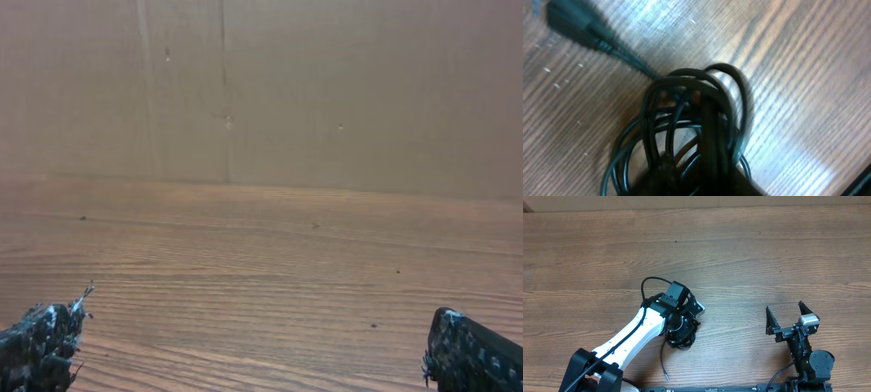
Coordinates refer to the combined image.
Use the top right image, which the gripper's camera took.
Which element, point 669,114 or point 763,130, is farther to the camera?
point 763,130

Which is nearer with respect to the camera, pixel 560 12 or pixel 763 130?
pixel 560 12

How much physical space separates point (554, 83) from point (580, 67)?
2.0 cm

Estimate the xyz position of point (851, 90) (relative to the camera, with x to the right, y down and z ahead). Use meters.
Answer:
(0.143, -0.008, 0.162)

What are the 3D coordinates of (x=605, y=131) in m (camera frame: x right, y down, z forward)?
(-0.066, 0.024, 0.126)

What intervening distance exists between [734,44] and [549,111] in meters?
0.13

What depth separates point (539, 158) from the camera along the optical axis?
0.397ft

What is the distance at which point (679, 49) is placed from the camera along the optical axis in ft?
0.41

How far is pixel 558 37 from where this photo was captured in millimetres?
107

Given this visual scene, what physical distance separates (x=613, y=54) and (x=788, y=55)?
131 mm

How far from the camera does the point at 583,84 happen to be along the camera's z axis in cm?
11.6

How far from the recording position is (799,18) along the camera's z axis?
136 millimetres

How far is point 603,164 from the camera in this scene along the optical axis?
0.431ft

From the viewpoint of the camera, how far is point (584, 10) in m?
0.11

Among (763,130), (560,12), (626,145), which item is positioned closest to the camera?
(560,12)

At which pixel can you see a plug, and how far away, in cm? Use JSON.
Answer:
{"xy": [575, 24], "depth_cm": 10.7}

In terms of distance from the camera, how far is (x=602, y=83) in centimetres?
11.8

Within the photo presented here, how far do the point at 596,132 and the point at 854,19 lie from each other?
222 millimetres
